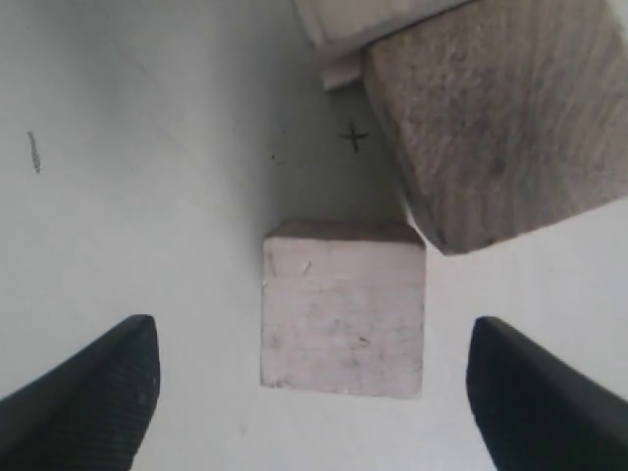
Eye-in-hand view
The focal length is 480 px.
Need the farther of the smallest cube @ (343,308) and the small pen cross @ (352,134) from the camera.
A. the smallest cube
B. the small pen cross
B
Is the camera closer to the point at (349,229) than to the point at (158,138)?
A. No
B. Yes
B
distance from camera to the point at (136,174)?
A. 48cm
B. 16cm
C. 28cm
D. 9cm
B
